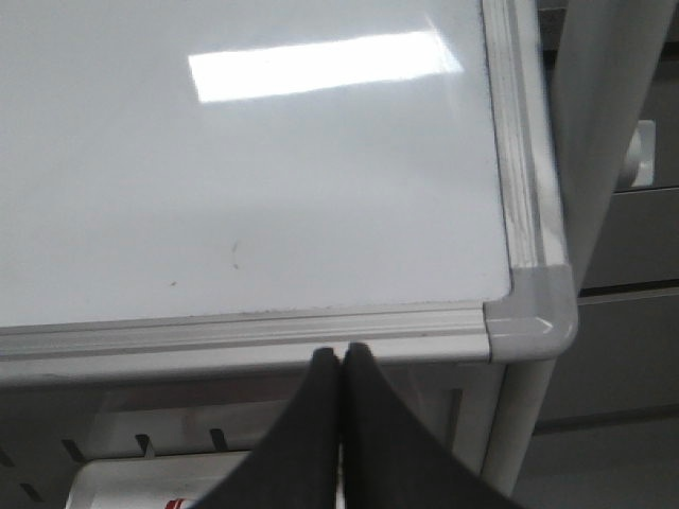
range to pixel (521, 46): 19 centimetres
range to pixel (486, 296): 18 centimetres
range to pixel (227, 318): 18 centimetres
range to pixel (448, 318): 17 centimetres
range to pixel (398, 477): 7 centimetres
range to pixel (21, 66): 20 centimetres
